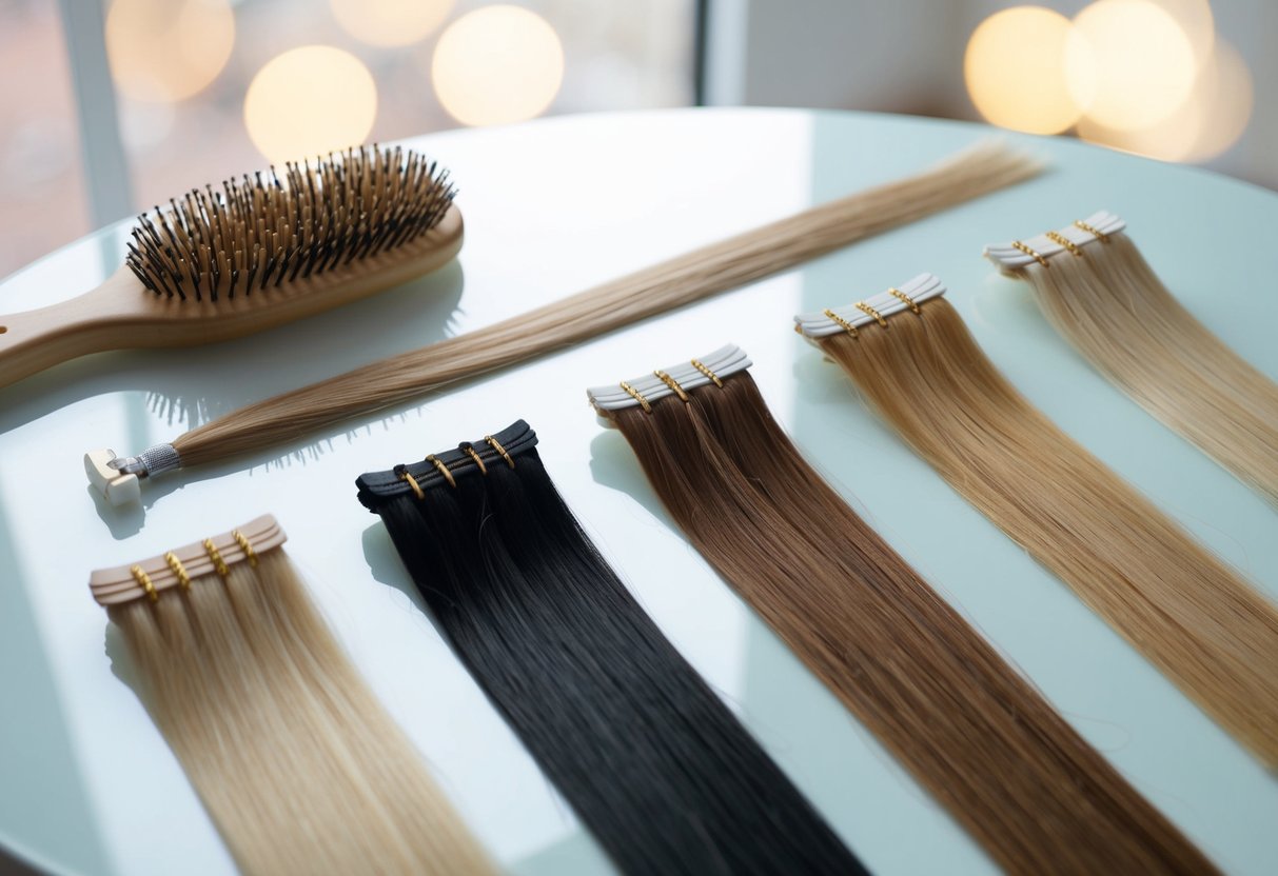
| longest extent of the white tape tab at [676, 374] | 5.4 cm. |
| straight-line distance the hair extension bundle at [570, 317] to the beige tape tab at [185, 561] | 18.0 cm. |
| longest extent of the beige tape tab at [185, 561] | 5.9 cm. |
